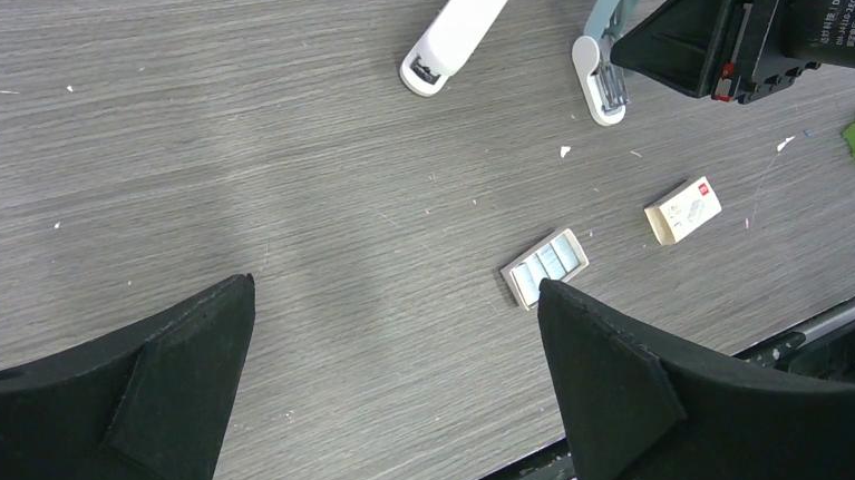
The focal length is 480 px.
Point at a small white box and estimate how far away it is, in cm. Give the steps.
Position in the image: (687, 207)
Endpoints: (653, 230), (714, 191)
Apparent size = sqrt((714 - 653)^2 + (230 - 191)^2) = 72 px
Physical size ≈ 5.7 cm
Depth = focal length * physical size / apparent size = 480 * 5.7 / 72 = 38.0 cm
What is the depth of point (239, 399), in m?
0.27
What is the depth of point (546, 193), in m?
0.34
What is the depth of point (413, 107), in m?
0.31
